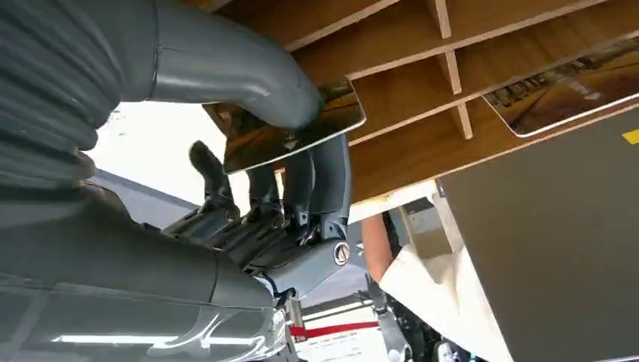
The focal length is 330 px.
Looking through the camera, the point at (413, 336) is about 1784 millimeters away.
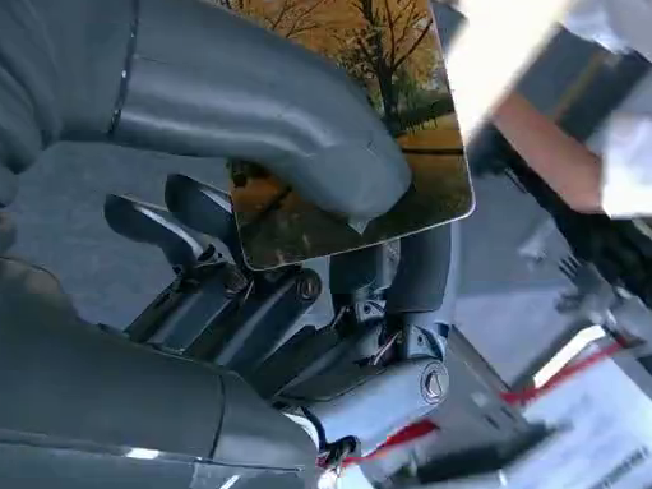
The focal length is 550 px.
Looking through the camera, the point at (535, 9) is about 533 millimeters away.
